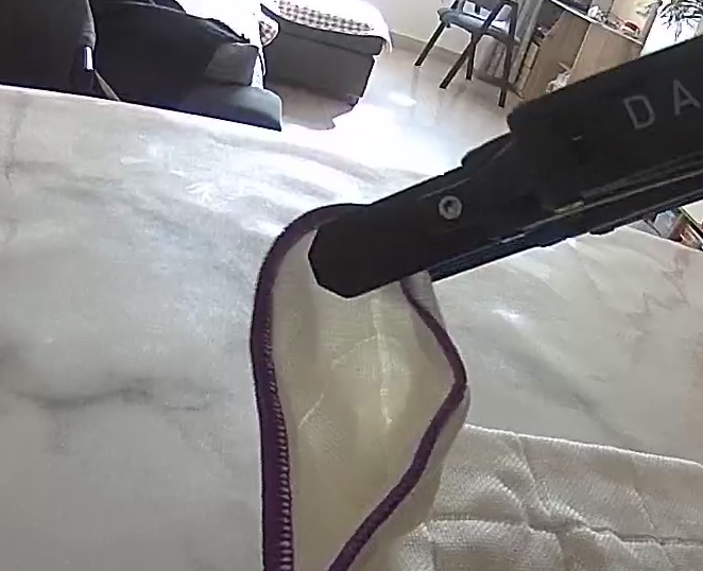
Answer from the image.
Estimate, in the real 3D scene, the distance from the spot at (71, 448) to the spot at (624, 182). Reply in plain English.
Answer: The distance separating the spot at (71, 448) and the spot at (624, 182) is roughly 0.177 m.
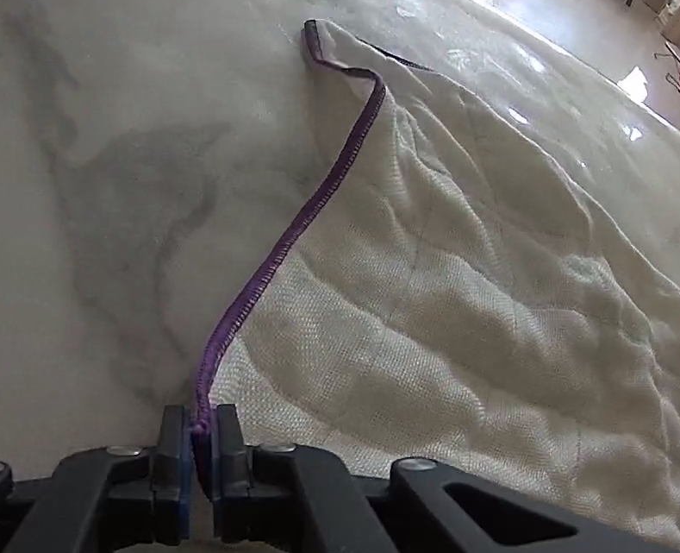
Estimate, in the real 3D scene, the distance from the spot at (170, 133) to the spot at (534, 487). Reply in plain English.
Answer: The distance separating the spot at (170, 133) and the spot at (534, 487) is roughly 0.197 m.
